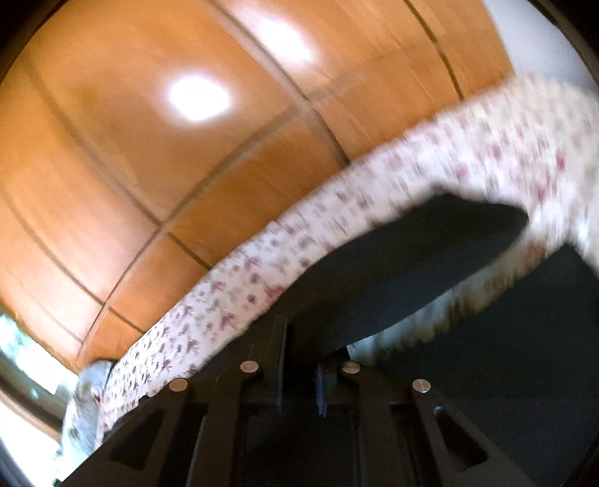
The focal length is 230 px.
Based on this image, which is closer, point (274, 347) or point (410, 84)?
point (274, 347)

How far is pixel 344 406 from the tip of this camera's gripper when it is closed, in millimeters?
72

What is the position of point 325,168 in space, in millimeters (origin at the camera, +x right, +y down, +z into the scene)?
(56, -185, 440)

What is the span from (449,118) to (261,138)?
0.39 metres

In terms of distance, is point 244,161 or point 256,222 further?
point 256,222

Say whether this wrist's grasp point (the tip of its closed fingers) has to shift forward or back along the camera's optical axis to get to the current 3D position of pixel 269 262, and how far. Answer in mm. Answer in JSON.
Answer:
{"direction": "forward", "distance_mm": 233}

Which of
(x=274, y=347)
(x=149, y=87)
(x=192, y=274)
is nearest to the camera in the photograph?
(x=274, y=347)

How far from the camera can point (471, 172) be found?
0.725ft

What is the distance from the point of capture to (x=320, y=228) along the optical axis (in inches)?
13.33

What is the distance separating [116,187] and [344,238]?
474mm

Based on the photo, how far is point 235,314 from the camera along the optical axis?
1.065ft

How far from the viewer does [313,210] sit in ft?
1.26

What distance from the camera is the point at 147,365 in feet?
1.43

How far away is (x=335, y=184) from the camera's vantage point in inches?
15.92

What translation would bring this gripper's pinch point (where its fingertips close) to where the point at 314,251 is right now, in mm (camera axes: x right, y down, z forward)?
(22, -47, 179)

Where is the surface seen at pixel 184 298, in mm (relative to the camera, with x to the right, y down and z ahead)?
(-273, 94, 507)

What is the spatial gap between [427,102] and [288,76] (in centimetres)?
31.7

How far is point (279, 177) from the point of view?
0.44 m

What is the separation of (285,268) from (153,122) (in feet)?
1.24

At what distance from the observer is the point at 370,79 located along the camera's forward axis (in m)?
0.34

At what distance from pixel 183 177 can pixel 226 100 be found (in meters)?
0.17

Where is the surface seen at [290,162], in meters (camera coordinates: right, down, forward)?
(-0.014, -0.189, 0.422)

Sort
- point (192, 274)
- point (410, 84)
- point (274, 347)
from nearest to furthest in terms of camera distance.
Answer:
1. point (274, 347)
2. point (410, 84)
3. point (192, 274)

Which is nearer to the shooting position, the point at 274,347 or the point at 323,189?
the point at 274,347

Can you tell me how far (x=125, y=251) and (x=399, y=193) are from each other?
1.934 ft

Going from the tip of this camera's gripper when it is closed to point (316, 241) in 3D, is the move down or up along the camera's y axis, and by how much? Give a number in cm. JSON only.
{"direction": "up", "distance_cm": 6.1}

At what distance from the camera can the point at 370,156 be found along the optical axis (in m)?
0.40
